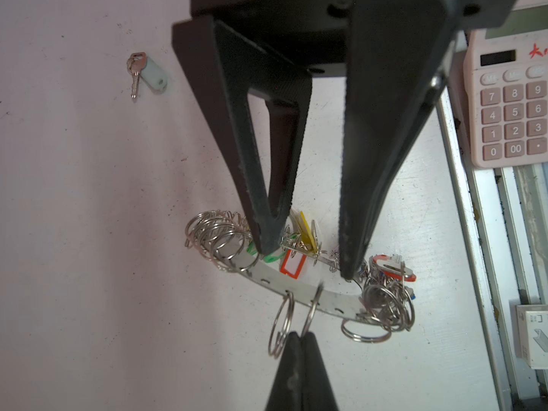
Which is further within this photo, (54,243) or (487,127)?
(54,243)

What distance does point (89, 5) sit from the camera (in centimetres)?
33.9

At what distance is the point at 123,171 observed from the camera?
1.090 ft

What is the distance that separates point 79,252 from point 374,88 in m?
0.40

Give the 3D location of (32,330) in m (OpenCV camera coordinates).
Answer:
(-0.303, 0.148, 0.358)

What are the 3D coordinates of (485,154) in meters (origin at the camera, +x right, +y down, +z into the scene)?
(0.215, -0.048, 0.238)

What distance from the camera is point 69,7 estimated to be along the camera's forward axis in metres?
0.34

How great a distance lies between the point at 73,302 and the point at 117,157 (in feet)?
0.59

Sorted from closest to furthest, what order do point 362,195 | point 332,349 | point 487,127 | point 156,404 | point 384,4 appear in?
1. point 384,4
2. point 362,195
3. point 487,127
4. point 332,349
5. point 156,404

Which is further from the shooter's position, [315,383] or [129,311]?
[129,311]

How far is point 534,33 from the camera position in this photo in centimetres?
21.6

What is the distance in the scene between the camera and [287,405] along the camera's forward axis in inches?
2.49

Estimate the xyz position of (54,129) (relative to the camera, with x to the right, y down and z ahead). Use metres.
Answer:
(-0.273, -0.089, 0.349)

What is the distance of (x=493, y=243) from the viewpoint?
0.26 metres

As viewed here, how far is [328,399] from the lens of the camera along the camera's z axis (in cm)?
6.4

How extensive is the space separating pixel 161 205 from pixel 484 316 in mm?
387

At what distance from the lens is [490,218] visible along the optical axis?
25.6 centimetres

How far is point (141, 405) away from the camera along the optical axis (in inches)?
13.01

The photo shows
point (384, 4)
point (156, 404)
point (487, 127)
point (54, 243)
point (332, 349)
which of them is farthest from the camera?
point (54, 243)

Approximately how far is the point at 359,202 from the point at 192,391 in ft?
1.12

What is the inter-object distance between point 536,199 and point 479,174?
0.203 feet

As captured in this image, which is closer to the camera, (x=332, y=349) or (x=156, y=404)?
(x=332, y=349)

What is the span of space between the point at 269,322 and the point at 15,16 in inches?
18.89
